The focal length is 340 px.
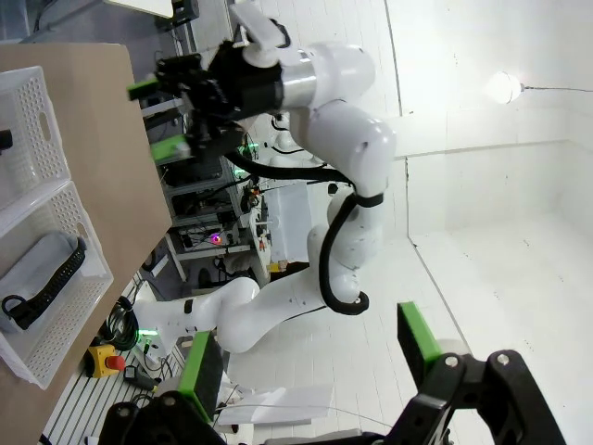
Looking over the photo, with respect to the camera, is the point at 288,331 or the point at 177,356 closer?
the point at 177,356

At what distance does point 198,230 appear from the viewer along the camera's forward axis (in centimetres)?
267.1

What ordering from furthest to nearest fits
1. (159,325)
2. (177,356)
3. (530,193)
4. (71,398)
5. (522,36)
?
(530,193)
(522,36)
(177,356)
(159,325)
(71,398)

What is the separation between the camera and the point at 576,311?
2.22 meters

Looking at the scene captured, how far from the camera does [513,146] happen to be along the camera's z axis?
3.40 meters

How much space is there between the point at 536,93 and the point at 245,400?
4.34m

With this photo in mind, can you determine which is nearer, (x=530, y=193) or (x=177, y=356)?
(x=177, y=356)

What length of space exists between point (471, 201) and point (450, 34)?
2025mm

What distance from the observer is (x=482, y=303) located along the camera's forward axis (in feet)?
9.09

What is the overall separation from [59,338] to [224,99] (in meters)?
0.44

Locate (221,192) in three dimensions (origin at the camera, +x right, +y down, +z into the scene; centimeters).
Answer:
(-56.2, -30.2, 268.4)

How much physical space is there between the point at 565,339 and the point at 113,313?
313.8 centimetres

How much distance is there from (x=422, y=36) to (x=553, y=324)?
3145 millimetres

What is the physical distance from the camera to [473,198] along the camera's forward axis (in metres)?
3.76

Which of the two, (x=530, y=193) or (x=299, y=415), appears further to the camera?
(x=530, y=193)

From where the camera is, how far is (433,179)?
12.206 feet

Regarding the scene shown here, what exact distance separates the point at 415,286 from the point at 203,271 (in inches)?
83.40

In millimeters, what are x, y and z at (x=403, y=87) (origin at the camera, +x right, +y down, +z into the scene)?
(1225, -1544, 3302)

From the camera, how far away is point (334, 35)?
312.5 cm

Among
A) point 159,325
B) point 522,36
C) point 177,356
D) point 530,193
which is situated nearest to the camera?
point 159,325

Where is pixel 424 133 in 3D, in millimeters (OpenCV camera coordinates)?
(1517, -1082, 3505)

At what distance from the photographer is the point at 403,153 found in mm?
3632

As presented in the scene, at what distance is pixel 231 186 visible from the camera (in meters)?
2.37
